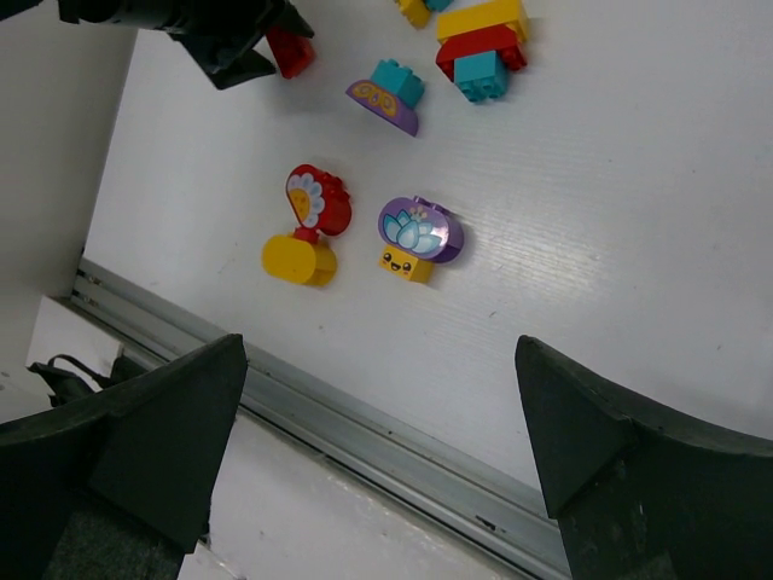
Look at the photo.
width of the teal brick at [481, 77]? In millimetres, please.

39 mm

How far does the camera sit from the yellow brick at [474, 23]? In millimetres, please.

350 mm

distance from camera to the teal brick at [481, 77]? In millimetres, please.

345 mm

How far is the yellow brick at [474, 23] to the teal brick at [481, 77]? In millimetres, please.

44 mm

